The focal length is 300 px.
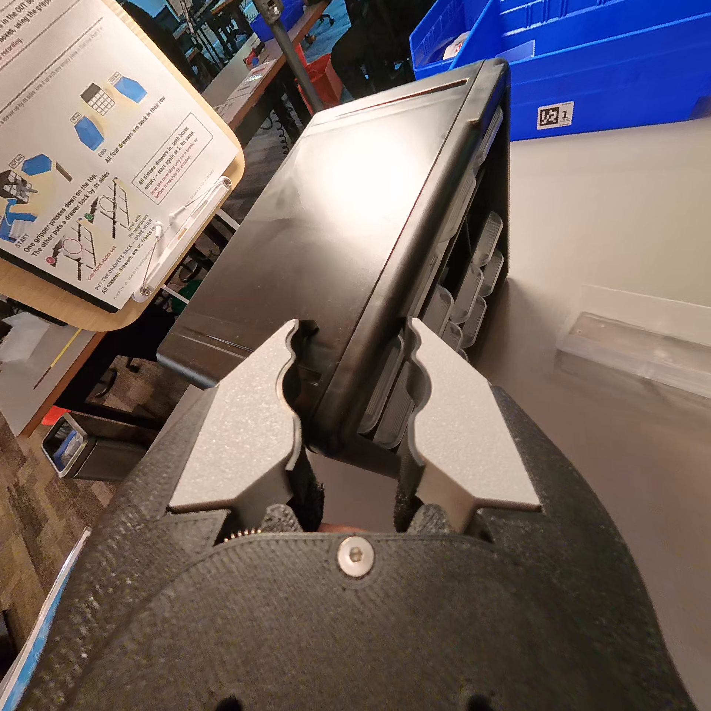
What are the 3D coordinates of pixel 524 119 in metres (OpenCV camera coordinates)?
(0.237, -0.331, 0.418)

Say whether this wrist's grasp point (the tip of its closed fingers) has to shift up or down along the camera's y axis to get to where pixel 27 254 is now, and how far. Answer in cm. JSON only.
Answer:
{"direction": "up", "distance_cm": 9.1}

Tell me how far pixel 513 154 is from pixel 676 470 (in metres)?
0.440

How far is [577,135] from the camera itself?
40.7cm

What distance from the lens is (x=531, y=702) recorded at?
0.121 feet

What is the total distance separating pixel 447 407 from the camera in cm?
8.6

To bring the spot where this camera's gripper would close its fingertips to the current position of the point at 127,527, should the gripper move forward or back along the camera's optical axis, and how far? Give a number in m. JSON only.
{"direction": "back", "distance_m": 0.094}

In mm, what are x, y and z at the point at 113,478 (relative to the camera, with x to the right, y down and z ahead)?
(-1295, 658, 1599)

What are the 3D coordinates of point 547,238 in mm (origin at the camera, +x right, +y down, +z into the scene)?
(231, -141, 359)

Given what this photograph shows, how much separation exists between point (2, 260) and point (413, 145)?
419 millimetres

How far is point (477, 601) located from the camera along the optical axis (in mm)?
45

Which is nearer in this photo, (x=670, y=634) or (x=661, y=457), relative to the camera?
(x=670, y=634)

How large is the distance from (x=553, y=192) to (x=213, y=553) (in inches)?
19.59

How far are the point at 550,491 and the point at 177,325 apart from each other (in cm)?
21.7

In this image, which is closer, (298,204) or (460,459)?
(460,459)

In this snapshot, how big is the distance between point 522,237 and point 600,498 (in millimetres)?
296

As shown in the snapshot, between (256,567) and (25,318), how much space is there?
7.338ft

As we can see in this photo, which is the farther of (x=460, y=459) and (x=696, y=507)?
(x=696, y=507)

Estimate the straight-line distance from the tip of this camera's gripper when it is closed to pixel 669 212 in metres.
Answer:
0.389

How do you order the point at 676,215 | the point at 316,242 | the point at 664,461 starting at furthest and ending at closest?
the point at 676,215 > the point at 664,461 > the point at 316,242

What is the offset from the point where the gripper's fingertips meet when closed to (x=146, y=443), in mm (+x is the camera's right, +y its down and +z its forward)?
(-1225, 533, 1592)

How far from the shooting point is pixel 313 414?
0.423ft

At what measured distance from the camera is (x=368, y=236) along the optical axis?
16.4cm

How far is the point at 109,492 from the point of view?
1796mm

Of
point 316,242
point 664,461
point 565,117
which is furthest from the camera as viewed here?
point 565,117

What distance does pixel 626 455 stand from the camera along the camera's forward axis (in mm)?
244

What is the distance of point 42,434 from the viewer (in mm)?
2431
